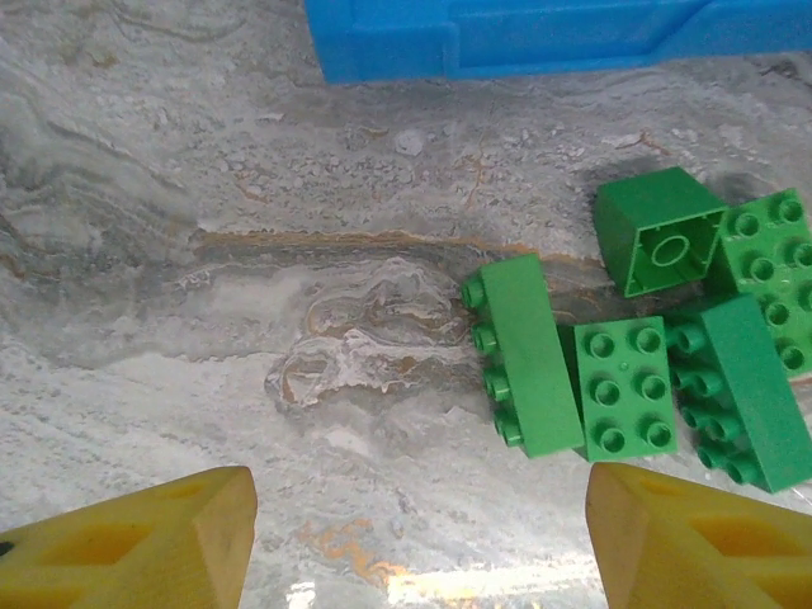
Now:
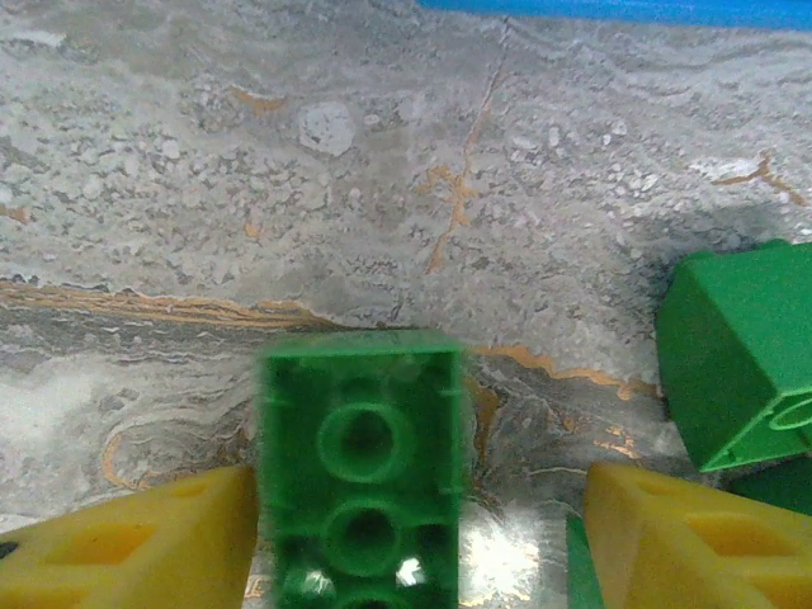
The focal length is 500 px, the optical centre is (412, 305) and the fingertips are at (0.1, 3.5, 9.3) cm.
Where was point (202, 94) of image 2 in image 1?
[347, 133]
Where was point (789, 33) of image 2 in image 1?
[645, 68]
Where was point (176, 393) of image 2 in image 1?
[343, 283]
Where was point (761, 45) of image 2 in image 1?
[631, 75]
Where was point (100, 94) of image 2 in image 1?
[300, 138]
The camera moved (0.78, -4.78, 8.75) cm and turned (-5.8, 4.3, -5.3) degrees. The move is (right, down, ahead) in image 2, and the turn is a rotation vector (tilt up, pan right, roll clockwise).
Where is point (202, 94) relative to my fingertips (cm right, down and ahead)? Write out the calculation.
Same point in image 1: (347, 133)
Lens distortion: small
With the camera's turn undone = (347, 133) rotated by (5.8, -4.3, 5.3) degrees = (324, 64)
Parallax in x = 324 - 202 = 122 px
Pixels from centre = 324 - 412 = -88 px
Depth = (focal length * move right - pixels from centre * move ahead) / parallax = (500 * 0.78 - (-88) * 8.75) / 122 = (390 - (-770)) / 122 = 1160 / 122 = 9.5 cm
Right of the camera = (x - centre x) * depth / focal length = (202 - 412) * 9.5 / 500 = -4.0 cm
Down from the camera = (y - centre y) * depth / focal length = (94 - 305) * 9.5 / 500 = -4.0 cm
Offset = (right, down, depth) - fingertips = (-4.0, -4.0, 9.5) - (0.1, 3.5, 9.3) = (-4.1, -7.5, 0.2) cm
Is that point where the fingertips would close? no
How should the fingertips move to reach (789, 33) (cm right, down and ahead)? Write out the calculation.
Same point in image 1: (645, 68)
Lens distortion: small
With the camera's turn undone = (645, 68) rotated by (5.8, -4.3, 5.3) degrees = (635, 34)
Parallax in x = 635 - 789 = -154 px
Pixels from centre = 635 - 412 = 223 px
Depth = (focal length * move right - pixels from centre * move ahead) / parallax = (500 * 0.78 - 223 * 8.75) / (-154) = (390 - 1951.25) / (-154) = -1561.25 / (-154) = 10.1 cm
Right of the camera = (x - centre x) * depth / focal length = (789 - 412) * 10.1 / 500 = 7.6 cm
Down from the camera = (y - centre y) * depth / focal length = (33 - 305) * 10.1 / 500 = -5.5 cm
Offset = (right, down, depth) - fingertips = (7.6, -5.5, 10.1) - (0.1, 3.5, 9.3) = (7.5, -9.0, 0.8) cm
Is that point where the fingertips would close? no
